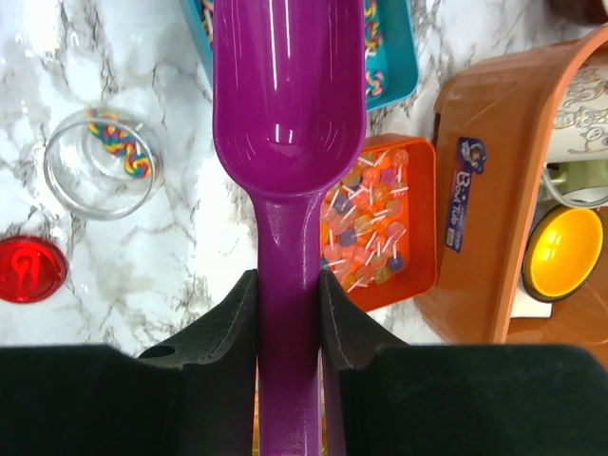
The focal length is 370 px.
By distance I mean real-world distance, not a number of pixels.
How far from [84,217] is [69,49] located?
0.143 meters

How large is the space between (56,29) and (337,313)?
0.341 metres

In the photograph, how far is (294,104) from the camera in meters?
0.163

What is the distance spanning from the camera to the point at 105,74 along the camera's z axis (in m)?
0.317

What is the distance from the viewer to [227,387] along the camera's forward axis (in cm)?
7.8

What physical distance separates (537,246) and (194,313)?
0.395 metres

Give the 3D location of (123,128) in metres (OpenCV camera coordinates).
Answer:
(-0.157, -0.087, 0.317)

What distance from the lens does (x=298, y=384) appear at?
0.417 ft

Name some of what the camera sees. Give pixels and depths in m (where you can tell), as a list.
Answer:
- orange plastic bin (495,142): 0.334 m
- blue sticker (458,194): 0.388 m
- round red lid (29,269): 0.336 m
- veined marble table (96,47): 0.308 m
- clear glass jar (48,166)
- glossy purple scoop (285,114): 0.163 m

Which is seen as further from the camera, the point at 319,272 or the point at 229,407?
the point at 319,272

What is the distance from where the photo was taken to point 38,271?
0.339 metres

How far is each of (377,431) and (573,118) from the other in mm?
411

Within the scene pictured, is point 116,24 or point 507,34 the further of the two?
point 507,34

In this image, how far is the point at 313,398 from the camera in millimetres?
130

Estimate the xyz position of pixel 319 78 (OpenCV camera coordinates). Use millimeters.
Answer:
(6, -65, 160)

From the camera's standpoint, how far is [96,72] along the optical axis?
314 mm

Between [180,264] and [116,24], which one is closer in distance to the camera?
[116,24]

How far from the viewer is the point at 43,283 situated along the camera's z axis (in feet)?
1.123
